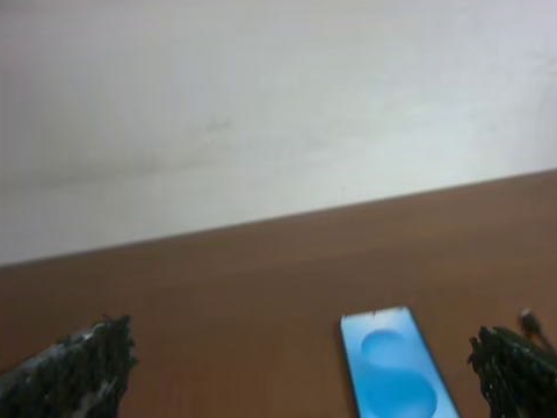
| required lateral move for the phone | right |
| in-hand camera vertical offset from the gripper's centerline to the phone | down: 7.9 inches |
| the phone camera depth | 12.3 inches |
